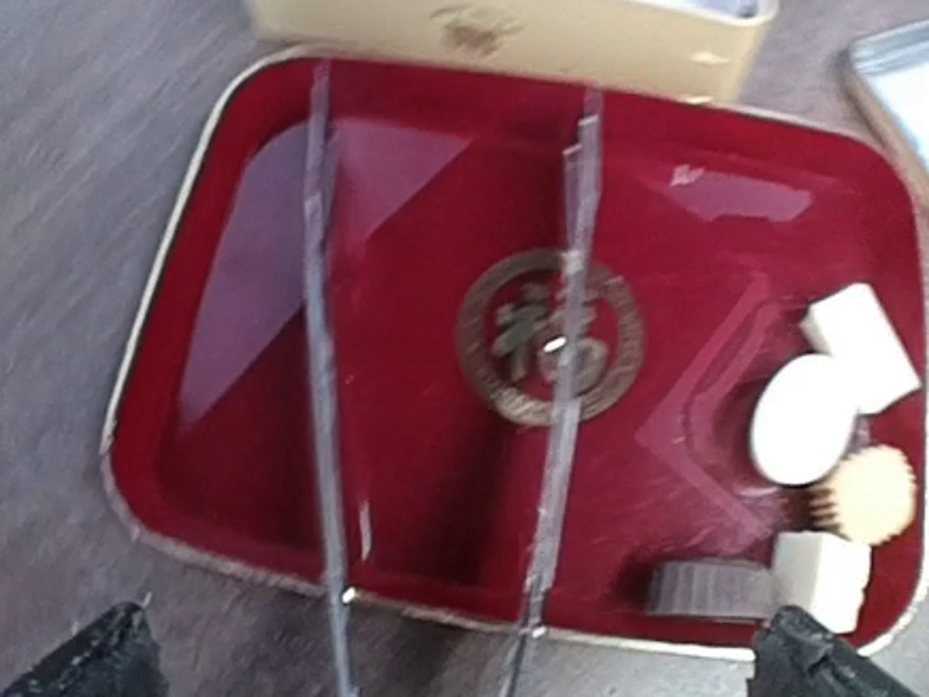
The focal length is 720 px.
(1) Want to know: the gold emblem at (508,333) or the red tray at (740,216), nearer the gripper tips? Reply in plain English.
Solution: That's the gold emblem.
